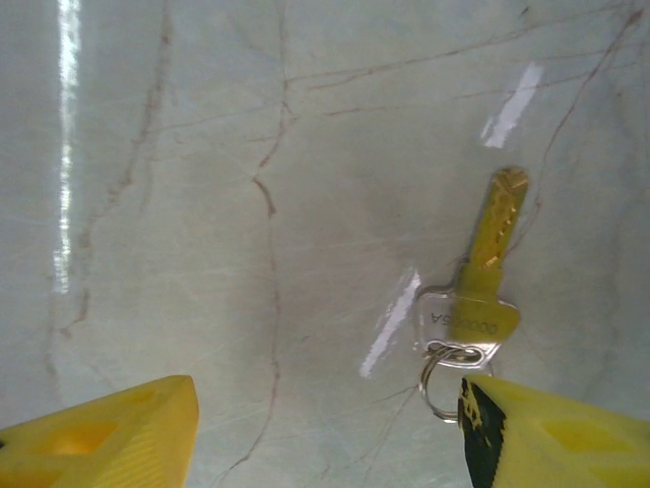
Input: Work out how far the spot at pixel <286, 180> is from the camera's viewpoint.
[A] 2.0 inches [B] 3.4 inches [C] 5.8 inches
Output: [B] 3.4 inches
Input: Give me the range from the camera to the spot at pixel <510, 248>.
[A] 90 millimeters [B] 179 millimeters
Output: [A] 90 millimeters
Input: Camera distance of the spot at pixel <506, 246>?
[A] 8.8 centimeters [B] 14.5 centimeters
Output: [A] 8.8 centimeters
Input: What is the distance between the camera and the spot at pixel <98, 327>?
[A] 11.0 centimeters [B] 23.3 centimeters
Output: [A] 11.0 centimeters
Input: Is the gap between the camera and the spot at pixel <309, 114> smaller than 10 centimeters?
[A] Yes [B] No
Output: [A] Yes
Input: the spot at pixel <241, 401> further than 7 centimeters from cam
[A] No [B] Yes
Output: [B] Yes
